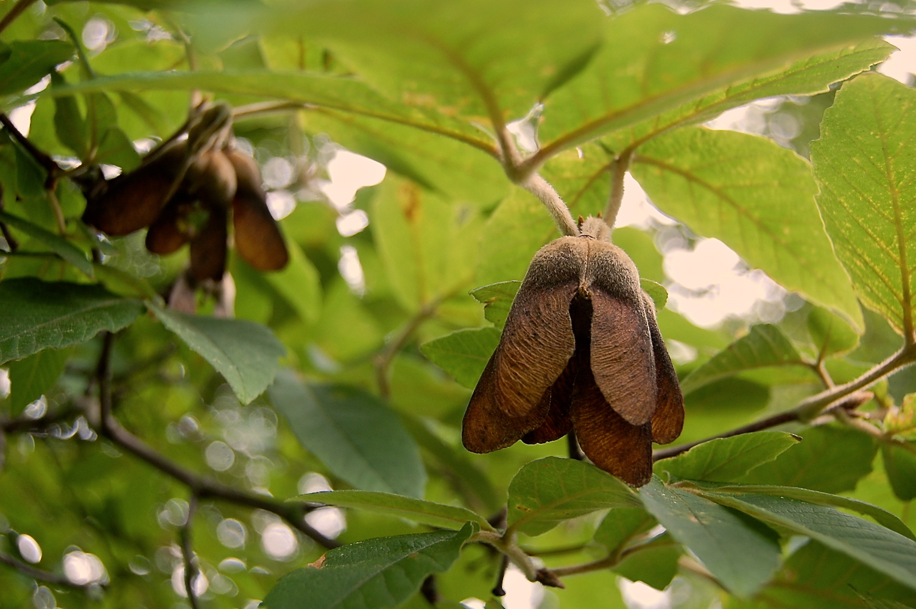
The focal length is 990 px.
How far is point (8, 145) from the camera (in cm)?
20.9
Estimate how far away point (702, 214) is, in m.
0.228
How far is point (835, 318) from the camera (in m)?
0.234
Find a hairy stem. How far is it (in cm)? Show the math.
Position in the image: (617, 186)
Opposite edges: (608, 225), (627, 148)
Span in the image = √((627 − 608)² + (225 − 148)²) = 79 px
Actual span ≈ 1.7 cm
Depth = focal length × actual span ÷ span in the image = 990 × 1.7 ÷ 79 = 21.3 cm
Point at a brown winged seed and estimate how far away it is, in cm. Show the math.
Position in the image: (581, 361)
Opposite edges: (583, 223), (597, 465)
Span in the image = √((597 − 583)² + (465 − 223)²) = 242 px
Actual span ≈ 4.1 cm
Depth = focal length × actual span ÷ span in the image = 990 × 4.1 ÷ 242 = 16.8 cm
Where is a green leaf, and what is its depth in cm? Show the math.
Position in the image: (750, 206)
Opposite edges: (658, 136), (863, 321)
Span in the image = √((863 − 658)² + (321 − 136)²) = 276 px
Actual span ≈ 6.2 cm
Depth = focal length × actual span ÷ span in the image = 990 × 6.2 ÷ 276 = 22.2 cm
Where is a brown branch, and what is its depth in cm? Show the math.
Position in the image: (183, 472)
Opposite edges: (100, 403), (331, 548)
Span in the image = √((331 − 100)² + (548 − 403)²) = 273 px
Actual span ≈ 8.0 cm
Depth = focal length × actual span ÷ span in the image = 990 × 8.0 ÷ 273 = 29.0 cm
